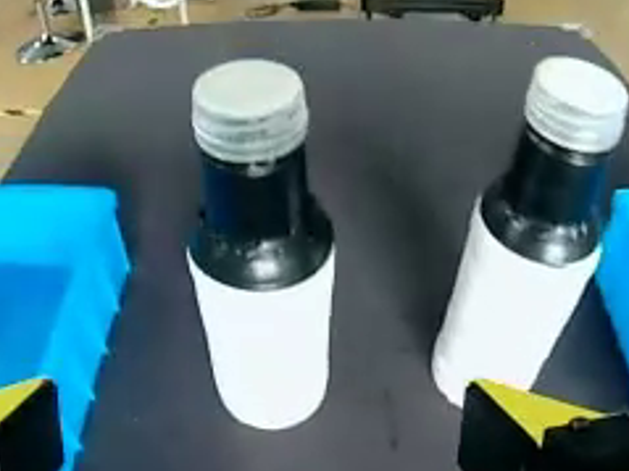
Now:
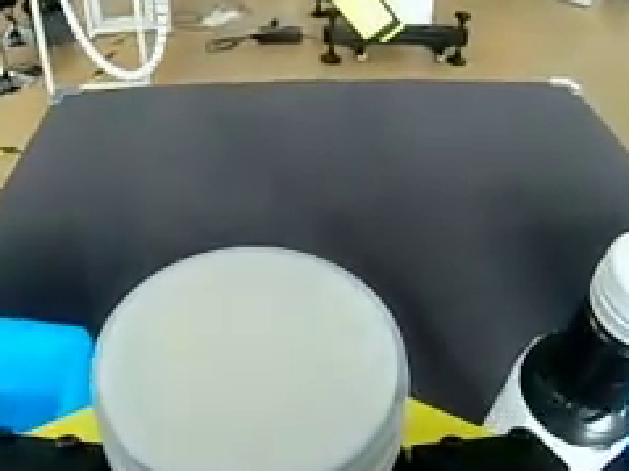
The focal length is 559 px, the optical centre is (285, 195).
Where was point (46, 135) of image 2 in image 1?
[84, 66]
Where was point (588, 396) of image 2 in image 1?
[536, 208]
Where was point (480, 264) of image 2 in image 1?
[480, 170]
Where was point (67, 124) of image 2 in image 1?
[105, 56]
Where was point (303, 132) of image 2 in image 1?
[323, 61]
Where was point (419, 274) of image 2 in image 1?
[422, 176]
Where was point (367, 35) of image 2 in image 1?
out of view
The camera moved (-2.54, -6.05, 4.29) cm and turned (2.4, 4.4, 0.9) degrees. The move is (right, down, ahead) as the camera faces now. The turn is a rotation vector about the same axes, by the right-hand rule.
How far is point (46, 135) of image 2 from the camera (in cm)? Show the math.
In image 1: (84, 66)
Lens distortion: too large to triangulate
Depth by eye ≈ 57.9 cm
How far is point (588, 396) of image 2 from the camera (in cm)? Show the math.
In image 1: (536, 208)
Lens distortion: too large to triangulate
Depth by eye ≈ 17.3 cm
